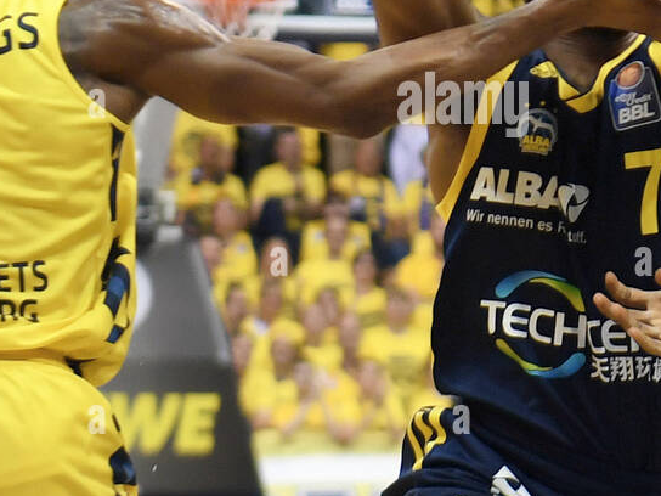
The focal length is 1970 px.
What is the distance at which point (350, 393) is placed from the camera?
31.3 ft

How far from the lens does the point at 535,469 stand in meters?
4.15

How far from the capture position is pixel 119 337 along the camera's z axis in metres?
3.96

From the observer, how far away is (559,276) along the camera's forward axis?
420 cm

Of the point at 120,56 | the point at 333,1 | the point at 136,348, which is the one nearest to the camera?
the point at 120,56

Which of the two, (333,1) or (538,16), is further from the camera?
(333,1)

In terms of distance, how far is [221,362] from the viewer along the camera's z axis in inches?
290

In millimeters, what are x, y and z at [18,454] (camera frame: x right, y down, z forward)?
(-574, 379, 3715)

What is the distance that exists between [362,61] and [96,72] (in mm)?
537

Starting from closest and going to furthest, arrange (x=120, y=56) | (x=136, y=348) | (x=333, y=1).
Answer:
(x=120, y=56)
(x=136, y=348)
(x=333, y=1)

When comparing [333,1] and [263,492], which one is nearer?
[263,492]

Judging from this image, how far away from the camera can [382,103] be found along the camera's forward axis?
13.0ft

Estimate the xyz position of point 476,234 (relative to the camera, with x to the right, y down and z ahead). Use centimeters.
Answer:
(32, -3, 426)

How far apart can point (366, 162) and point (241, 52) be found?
6.81 m

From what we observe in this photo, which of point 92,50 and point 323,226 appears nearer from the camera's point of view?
point 92,50

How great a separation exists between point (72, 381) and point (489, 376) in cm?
91

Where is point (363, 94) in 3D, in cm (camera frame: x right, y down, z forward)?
(7, -31, 395)

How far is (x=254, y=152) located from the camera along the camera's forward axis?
10.8m

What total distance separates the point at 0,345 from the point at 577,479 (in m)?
1.24

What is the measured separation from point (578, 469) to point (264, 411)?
17.6 feet

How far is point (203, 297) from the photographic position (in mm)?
7490

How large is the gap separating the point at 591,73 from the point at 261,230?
613cm

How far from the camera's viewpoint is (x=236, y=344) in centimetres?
971
